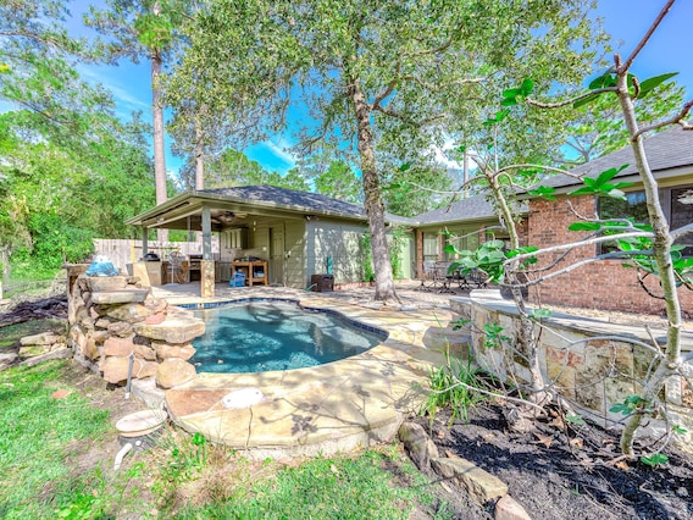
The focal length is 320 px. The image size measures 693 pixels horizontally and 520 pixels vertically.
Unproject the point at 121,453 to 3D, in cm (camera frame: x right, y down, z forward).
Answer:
(-146, 126, 202)

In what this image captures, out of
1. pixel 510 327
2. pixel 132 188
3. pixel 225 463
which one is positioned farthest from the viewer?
pixel 132 188

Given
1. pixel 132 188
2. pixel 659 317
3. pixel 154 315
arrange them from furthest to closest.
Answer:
pixel 132 188 → pixel 659 317 → pixel 154 315

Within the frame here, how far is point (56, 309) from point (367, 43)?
8.56 m

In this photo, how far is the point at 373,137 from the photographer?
8393 millimetres

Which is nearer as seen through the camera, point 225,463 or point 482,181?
point 225,463

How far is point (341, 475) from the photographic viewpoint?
6.19 feet

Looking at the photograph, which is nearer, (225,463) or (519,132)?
(225,463)

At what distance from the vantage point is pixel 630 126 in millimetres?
1225

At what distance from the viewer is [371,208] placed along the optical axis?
7569 millimetres

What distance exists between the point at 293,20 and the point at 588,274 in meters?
7.39

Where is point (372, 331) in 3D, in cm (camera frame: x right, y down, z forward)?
(44, 122, 541)

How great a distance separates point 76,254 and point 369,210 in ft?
46.1

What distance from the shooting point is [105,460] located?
2.06 m

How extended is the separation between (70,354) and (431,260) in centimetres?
1254

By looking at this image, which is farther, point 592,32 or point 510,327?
point 592,32

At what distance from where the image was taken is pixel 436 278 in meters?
10.2

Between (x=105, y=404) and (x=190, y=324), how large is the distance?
98 cm

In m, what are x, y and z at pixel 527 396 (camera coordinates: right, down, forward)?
(1.41, 1.06, 2.49)

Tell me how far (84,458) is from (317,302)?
18.9ft

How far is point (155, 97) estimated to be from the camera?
1338cm

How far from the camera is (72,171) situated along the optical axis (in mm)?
16340

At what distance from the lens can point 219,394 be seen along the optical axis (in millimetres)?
2586
